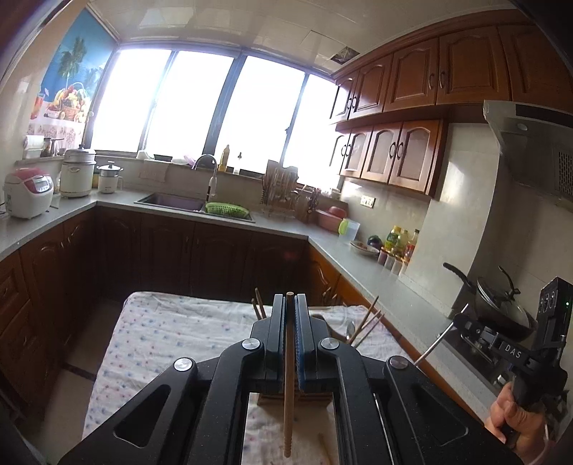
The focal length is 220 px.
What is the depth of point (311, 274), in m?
1.304
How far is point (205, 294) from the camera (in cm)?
136.4
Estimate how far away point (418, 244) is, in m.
0.962
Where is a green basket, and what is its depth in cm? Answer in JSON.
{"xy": [219, 209], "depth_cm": 132.6}
